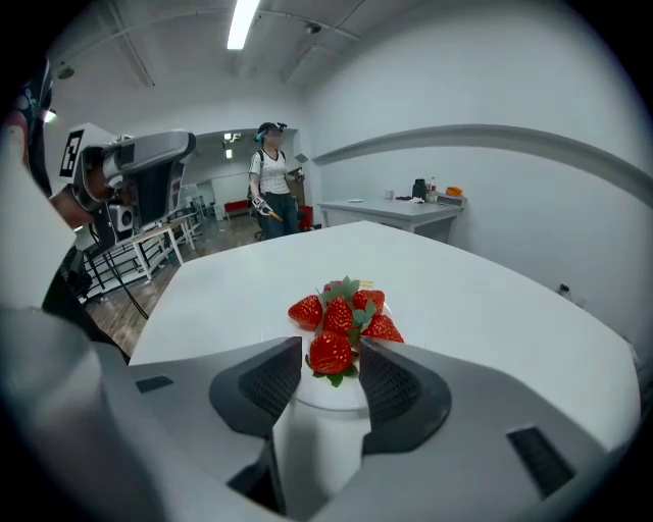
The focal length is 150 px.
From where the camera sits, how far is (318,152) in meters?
2.666

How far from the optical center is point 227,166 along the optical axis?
5.026 m

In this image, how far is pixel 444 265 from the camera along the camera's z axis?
27.4 cm

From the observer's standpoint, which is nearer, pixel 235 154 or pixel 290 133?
pixel 290 133

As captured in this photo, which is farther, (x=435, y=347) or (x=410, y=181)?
(x=410, y=181)

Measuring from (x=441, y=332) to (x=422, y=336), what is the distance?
0.087 feet

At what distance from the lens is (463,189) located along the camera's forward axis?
1.106 meters

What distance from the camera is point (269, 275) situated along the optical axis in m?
0.285

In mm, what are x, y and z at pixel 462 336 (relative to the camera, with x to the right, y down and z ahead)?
(162, 93, 137)

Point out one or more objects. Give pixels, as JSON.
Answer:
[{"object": "plate", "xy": [330, 397]}]

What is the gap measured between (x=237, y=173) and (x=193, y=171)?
179.9 centimetres

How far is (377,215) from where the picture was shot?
93.3cm

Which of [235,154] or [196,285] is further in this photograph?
[235,154]

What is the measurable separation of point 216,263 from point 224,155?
722.5cm

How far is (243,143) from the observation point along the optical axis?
16.096ft

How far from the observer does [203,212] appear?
5.347 m

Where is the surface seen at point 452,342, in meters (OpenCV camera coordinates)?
(0.144, 0.095, 0.135)

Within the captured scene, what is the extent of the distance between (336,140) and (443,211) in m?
2.182
